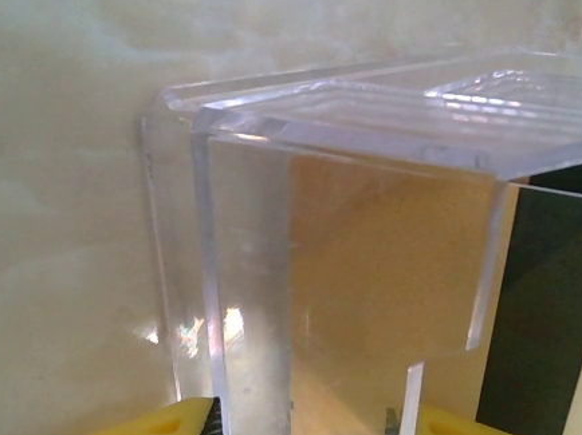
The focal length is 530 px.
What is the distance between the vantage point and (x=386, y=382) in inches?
3.19

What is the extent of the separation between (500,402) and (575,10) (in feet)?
0.458

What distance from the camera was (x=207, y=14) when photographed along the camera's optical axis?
0.255 ft

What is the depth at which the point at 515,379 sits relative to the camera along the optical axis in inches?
3.28

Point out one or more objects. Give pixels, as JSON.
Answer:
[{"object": "clear tray", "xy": [443, 110]}]

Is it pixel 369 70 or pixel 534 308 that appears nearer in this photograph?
pixel 534 308

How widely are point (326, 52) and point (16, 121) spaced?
2.15 inches

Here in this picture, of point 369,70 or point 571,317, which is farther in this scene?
point 369,70

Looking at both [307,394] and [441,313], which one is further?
[307,394]

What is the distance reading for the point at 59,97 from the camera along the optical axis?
0.067 metres

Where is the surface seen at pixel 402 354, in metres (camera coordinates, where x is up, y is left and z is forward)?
(-0.020, -0.017, 0.077)

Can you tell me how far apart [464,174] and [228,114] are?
0.039 meters

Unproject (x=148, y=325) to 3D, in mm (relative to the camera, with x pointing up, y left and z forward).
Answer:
(-18, 24, 87)

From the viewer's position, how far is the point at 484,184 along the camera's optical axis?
0.203ft

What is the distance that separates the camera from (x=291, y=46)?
9.1 cm

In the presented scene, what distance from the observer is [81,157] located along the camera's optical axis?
7.1 cm

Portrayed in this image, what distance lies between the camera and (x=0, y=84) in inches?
2.44
